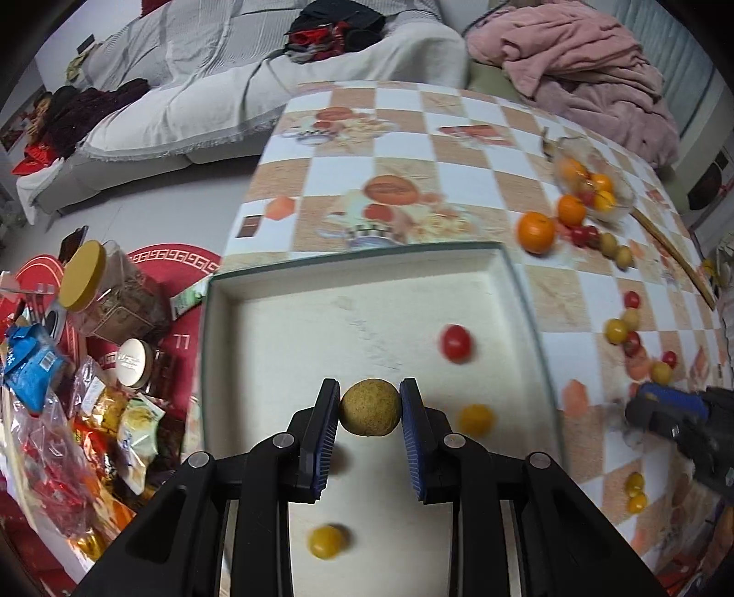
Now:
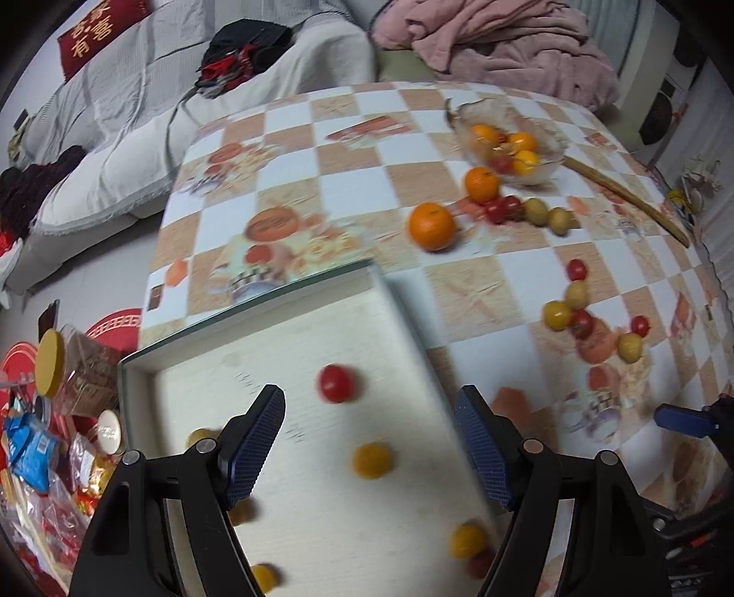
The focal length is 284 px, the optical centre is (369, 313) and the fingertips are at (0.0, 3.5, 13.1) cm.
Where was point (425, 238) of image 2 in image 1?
[532, 240]
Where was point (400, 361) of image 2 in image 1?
[504, 337]
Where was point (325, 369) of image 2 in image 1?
[450, 327]
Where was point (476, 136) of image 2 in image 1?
[575, 168]
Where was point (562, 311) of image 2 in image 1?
[621, 328]
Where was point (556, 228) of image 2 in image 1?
[620, 263]
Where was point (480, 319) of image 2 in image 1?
[561, 319]
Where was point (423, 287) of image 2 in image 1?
[525, 281]
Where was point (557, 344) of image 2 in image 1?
[612, 355]
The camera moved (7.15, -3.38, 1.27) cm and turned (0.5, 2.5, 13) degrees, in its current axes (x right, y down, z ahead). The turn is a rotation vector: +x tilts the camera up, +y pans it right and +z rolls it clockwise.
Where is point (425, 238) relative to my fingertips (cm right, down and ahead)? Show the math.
In image 1: (532, 240)
Lens distortion: too large to triangulate
Depth ≈ 19.9 cm
Right of the camera ≈ 4.1 cm
Down from the camera ≈ -5.5 cm
Offset = (right, down, depth) - fingertips = (4.1, -5.5, 19.9) - (0.0, 3.5, 13.1) = (4.1, -9.0, 6.8) cm
Between the fingers? no
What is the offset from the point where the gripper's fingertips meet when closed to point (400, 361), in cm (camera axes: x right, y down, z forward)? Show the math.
In image 1: (504, 337)
Lens distortion: too large to triangulate
Depth ≈ 18.3 cm
Right of the camera = (x - centre x) · depth / focal length = (400 - 369) · 18.3 / 284 = 2.0 cm
Down from the camera = (y - centre y) · depth / focal length = (361 - 313) · 18.3 / 284 = 3.1 cm
Offset = (right, down, depth) - fingertips = (2.0, 3.1, 18.3) - (0.0, 3.5, 13.1) = (2.0, -0.4, 5.2) cm
Between the fingers? no
